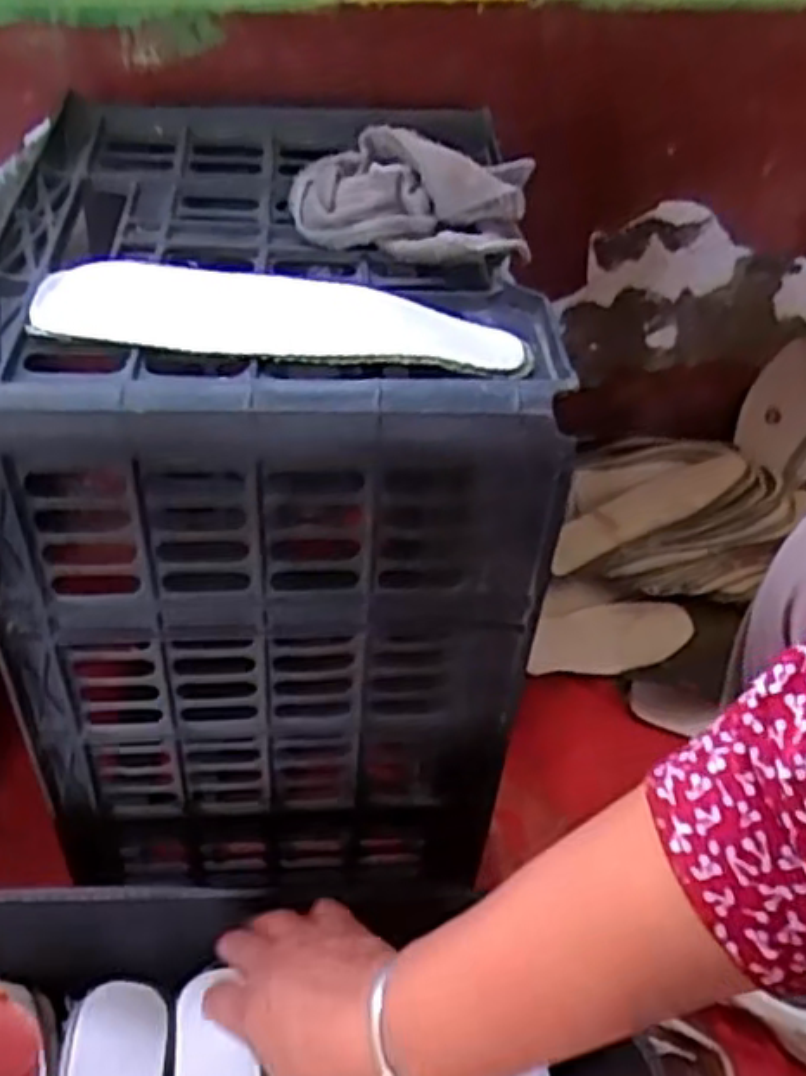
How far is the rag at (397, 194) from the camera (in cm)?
52.8
